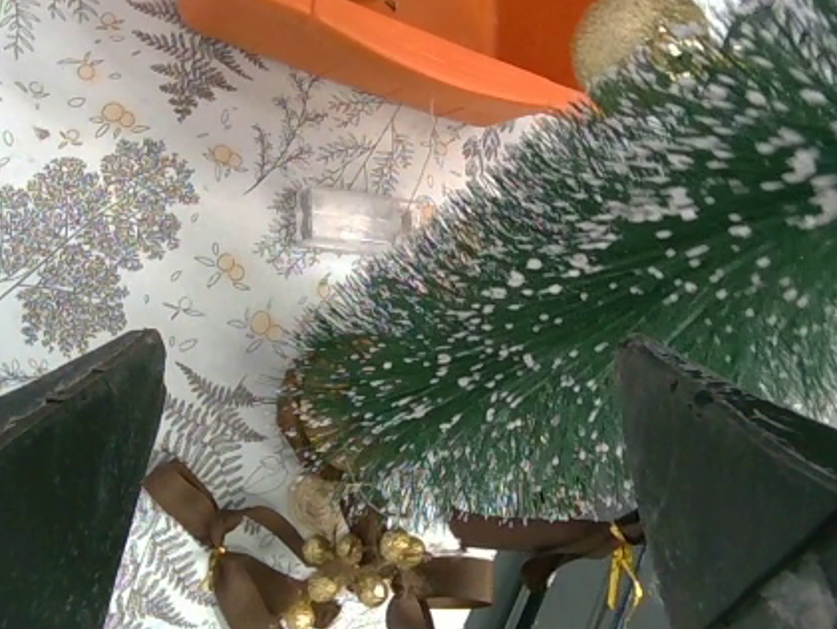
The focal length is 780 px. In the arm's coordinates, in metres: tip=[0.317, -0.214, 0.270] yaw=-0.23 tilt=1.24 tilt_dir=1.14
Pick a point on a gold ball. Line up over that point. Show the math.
Gold ball: pixel (633, 14)
Where the gripper would land: (106, 442)
Gap right in the picture ≈ 0.073 m
Gap up in the picture ≈ 0.100 m
Picture right, in the arm's axes = (cos(yaw), sin(yaw)) = (cos(-0.23), sin(-0.23)) = (0.974, -0.228)
Picture up, in the arm's axes = (-sin(yaw), cos(yaw)) = (0.228, 0.974)
Move = gap right × picture right + gap up × picture up = 0.073 × (0.974, -0.228) + 0.100 × (0.228, 0.974) = (0.094, 0.081) m
Target = tip + move = (0.317, -0.214) + (0.094, 0.081) = (0.411, -0.133) m
Length of the move = √(0.094² + 0.081²) = 0.124 m
Already lined up (within 0.02 m)? 0.124 ≥ 0.02, so no
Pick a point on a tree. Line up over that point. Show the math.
Tree: pixel (792, 204)
Where the gripper would land: (106, 442)
Gap right in the picture ≈ 0.051 m
Gap up in the picture ≈ 0.023 m
Picture right, in the arm's axes = (cos(yaw), sin(yaw)) = (cos(-0.23), sin(-0.23)) = (0.974, -0.228)
Picture up, in the arm's axes = (-sin(yaw), cos(yaw)) = (0.228, 0.974)
Move = gap right × picture right + gap up × picture up = 0.051 × (0.974, -0.228) + 0.023 × (0.228, 0.974) = (0.055, 0.011) m
Target = tip + move = (0.317, -0.214) + (0.055, 0.011) = (0.372, -0.203) m
Length of the move = √(0.055² + 0.011²) = 0.056 m
Already lined up (within 0.02 m)? 0.056 ≥ 0.02, so no
